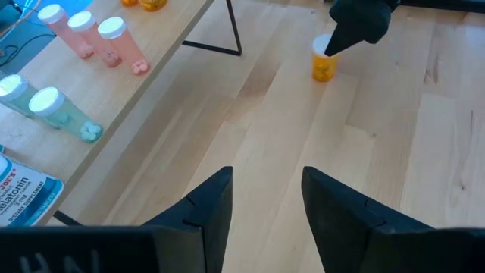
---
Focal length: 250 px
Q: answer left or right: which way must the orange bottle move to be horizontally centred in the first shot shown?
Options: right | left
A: left
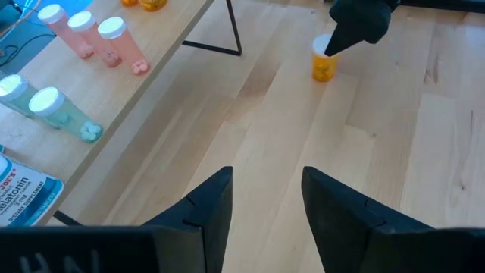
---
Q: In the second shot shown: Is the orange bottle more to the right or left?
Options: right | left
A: right
